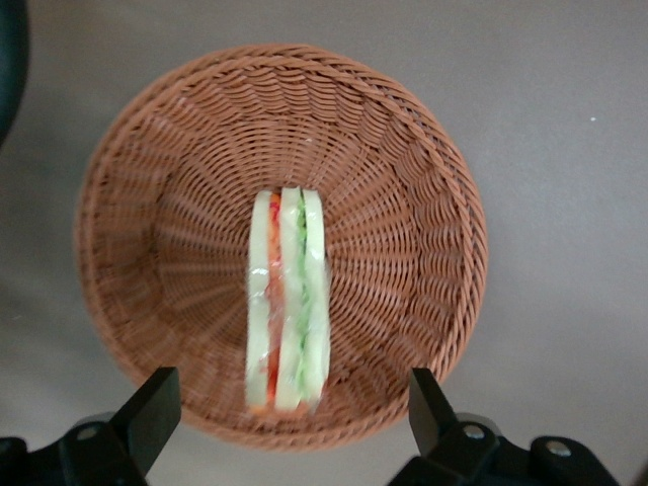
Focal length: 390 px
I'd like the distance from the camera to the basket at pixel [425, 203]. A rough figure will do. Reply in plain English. Roughly 29 cm from the viewpoint.
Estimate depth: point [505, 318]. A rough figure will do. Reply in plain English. 33 cm, roughly.
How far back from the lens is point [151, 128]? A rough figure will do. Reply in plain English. Roughly 27 cm from the viewpoint.
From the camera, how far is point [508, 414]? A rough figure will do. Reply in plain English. Estimated at 35 cm.
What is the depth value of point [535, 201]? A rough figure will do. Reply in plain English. Roughly 31 cm from the viewpoint.
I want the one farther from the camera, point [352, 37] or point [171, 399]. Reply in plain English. Point [352, 37], I'd say.
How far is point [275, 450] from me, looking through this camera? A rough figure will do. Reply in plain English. Roughly 30 cm.
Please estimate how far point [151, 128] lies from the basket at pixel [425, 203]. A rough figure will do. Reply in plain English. Around 20 cm.
